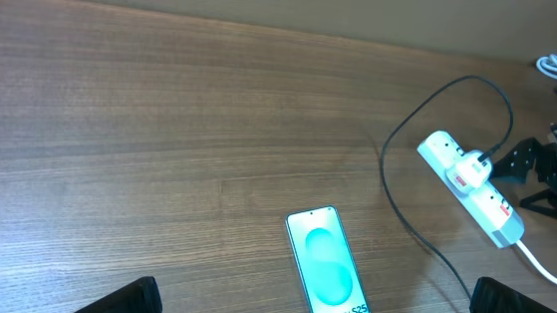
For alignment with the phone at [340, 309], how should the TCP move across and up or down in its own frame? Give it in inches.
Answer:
1.0 in to the right, 9.1 in down
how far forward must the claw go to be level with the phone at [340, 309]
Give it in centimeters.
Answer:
20.3 cm
